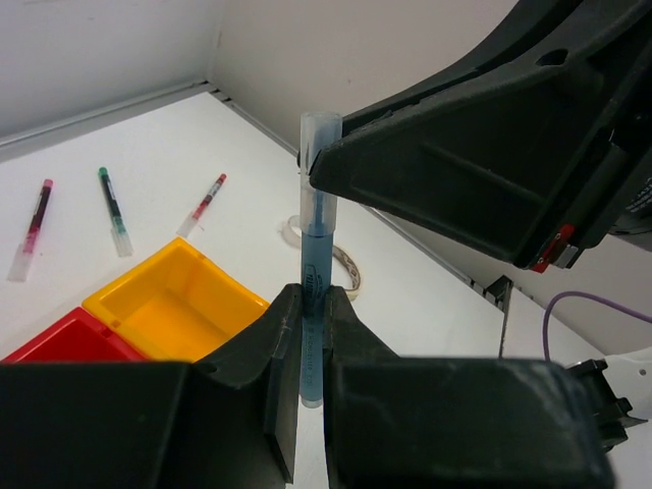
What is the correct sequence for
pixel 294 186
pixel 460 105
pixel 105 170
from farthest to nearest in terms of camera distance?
pixel 294 186
pixel 105 170
pixel 460 105

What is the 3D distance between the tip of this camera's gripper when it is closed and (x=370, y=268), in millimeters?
497

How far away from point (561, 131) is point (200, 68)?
813mm

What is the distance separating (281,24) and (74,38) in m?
0.340

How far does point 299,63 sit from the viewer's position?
2.432ft

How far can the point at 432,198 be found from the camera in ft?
0.425

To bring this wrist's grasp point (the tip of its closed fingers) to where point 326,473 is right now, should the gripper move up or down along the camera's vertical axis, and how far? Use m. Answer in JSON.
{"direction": "down", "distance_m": 0.215}

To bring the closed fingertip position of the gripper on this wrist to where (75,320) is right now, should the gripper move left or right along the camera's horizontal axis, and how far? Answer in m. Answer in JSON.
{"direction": "left", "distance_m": 0.200}

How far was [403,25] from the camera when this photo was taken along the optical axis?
2.085ft

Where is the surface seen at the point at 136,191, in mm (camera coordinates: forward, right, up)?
(528, -258, 78)

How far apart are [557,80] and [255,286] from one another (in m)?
0.445

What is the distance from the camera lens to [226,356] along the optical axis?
82 mm

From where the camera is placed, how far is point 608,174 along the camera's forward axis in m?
0.126

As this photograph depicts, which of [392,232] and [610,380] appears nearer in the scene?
[610,380]

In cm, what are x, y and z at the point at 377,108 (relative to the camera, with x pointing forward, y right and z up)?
(12.7, 1.5, 4.5)

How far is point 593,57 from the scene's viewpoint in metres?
0.114

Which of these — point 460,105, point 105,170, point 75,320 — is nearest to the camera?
point 460,105

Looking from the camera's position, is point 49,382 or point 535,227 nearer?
point 49,382

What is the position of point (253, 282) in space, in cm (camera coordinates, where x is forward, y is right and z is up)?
(52.1, -9.9, -4.3)

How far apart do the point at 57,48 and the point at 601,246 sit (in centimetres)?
88.7

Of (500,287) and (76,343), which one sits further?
(500,287)

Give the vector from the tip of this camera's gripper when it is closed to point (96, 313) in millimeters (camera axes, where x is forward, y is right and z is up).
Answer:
(181, -189, -37)

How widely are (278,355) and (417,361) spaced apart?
2.10 inches

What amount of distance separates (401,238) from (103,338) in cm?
52.4

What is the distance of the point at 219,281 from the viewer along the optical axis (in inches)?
16.42

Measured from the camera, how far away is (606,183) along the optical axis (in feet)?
0.417

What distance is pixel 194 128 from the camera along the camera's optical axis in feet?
2.177
